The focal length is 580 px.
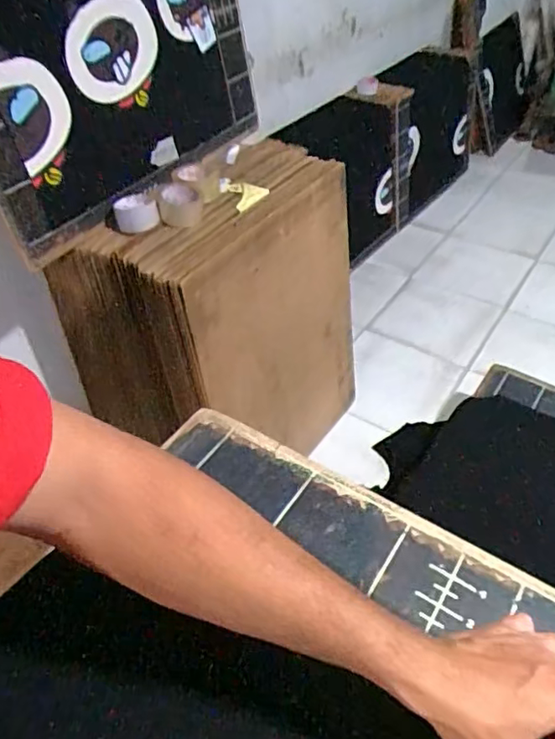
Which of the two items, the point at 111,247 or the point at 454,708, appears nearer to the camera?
the point at 454,708

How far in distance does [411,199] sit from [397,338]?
35.74 inches

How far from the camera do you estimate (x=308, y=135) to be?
6.819 ft

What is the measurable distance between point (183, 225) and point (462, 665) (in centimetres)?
99.8

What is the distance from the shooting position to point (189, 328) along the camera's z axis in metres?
1.109

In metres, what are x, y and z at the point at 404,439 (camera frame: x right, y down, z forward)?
(0.377, 0.207, 1.725)

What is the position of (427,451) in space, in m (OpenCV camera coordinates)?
(0.434, 0.236, 1.687)

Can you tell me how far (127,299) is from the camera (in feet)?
3.880

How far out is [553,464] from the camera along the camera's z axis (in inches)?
61.37

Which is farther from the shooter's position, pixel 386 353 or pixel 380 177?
pixel 380 177

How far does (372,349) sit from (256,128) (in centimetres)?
90.5

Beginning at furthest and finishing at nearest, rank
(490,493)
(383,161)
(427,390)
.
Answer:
(383,161) > (427,390) > (490,493)

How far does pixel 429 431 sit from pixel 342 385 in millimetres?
286

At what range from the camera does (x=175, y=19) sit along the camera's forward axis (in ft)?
4.051

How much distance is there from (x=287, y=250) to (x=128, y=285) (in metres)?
0.525

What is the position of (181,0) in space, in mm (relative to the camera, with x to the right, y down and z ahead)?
(-208, -801, 1212)

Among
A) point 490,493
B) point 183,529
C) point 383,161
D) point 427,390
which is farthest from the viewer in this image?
point 383,161

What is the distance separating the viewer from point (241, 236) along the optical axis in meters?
1.136

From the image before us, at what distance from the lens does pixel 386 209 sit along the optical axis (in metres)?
2.510

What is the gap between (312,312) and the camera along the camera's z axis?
5.445 ft

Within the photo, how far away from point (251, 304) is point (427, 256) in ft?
4.732

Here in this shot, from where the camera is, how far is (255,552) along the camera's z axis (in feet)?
1.158

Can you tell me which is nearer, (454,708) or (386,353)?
(454,708)
